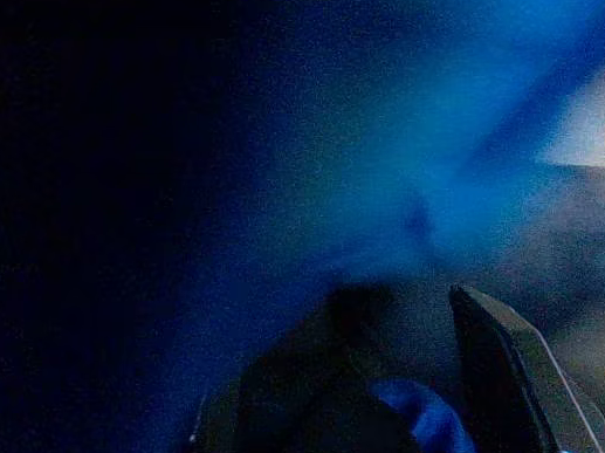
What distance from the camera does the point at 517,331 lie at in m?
0.082

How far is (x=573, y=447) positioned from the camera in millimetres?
63

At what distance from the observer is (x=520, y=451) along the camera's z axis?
7.1 cm

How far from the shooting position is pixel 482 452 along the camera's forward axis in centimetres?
8.7

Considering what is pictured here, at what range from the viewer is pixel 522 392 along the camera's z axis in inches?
2.82

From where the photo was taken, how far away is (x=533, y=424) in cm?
6.8

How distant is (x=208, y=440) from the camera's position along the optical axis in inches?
2.79

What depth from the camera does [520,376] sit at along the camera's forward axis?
0.243 ft

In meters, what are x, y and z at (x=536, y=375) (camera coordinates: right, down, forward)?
(0.036, 0.023, 0.074)

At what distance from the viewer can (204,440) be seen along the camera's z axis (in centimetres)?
7.1
